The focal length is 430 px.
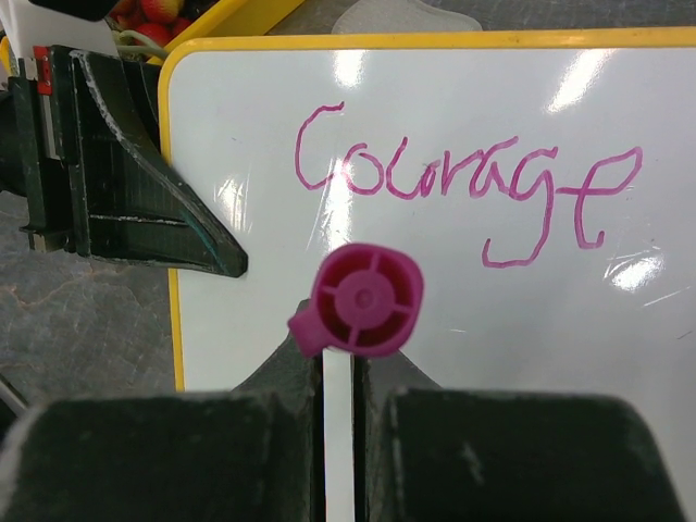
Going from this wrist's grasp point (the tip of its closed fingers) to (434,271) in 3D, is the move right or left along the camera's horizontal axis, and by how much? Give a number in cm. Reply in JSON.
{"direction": "right", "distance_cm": 4.0}

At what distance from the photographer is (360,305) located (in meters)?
0.068

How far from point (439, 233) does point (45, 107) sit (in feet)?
0.617

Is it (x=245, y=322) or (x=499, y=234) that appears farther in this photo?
(x=245, y=322)

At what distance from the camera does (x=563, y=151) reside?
15.2 centimetres

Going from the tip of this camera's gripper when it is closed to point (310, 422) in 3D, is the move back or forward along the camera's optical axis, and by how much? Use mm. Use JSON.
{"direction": "back", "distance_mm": 82}

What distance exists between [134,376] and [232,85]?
0.895 ft

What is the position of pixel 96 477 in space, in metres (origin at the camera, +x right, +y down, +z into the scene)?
(-0.018, 0.016, 0.030)

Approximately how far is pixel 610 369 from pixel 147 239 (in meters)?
0.223

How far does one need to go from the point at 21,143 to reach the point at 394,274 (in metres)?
0.214

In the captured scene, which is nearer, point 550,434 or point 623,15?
point 550,434

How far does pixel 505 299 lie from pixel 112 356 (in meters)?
0.342

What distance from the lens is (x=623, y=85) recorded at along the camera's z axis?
0.141 m

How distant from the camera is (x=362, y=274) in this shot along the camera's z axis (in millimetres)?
68

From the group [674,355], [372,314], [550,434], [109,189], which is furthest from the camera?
[109,189]

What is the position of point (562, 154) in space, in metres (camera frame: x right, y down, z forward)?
(0.078, -0.038, 0.152)

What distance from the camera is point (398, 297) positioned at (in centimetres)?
6.8

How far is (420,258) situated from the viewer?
0.181 meters

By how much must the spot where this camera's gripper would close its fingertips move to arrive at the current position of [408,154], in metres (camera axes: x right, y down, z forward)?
(0.028, -0.062, 0.024)

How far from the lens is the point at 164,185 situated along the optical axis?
0.206m

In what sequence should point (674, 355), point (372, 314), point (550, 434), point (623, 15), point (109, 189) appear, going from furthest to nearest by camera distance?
point (623, 15), point (109, 189), point (674, 355), point (372, 314), point (550, 434)

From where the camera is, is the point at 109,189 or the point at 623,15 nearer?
the point at 109,189

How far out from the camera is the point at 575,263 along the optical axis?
15.8 centimetres

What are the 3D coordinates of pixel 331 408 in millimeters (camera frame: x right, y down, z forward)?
(-8, 77, 223)

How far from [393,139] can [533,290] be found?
0.270 feet

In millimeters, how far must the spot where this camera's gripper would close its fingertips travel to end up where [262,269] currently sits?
76

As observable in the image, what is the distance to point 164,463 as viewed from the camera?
3.1cm
